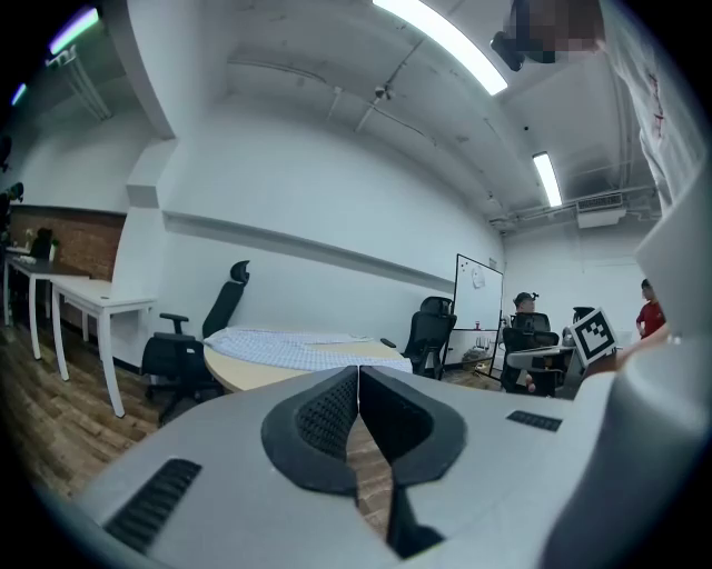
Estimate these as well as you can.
Straight-line distance, the spot at 456,273 to the spot at 438,370? In m, please. -> Close to 1.07 meters.
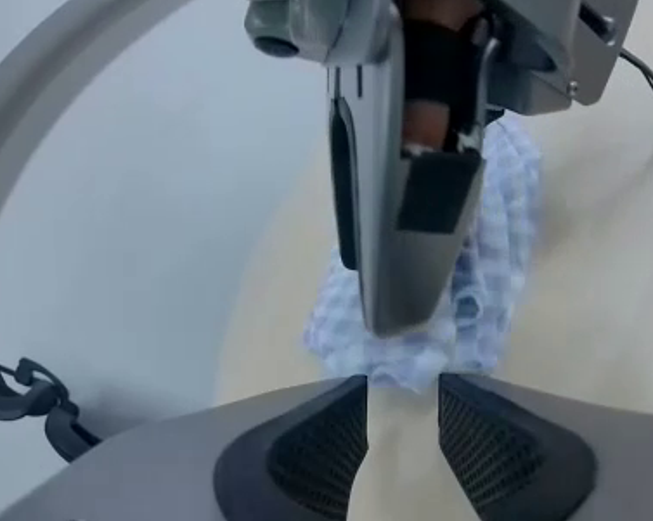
Straight-line distance, the spot at 603,187 to the spot at 543,348? In m, please. -> Close to 0.12 meters.
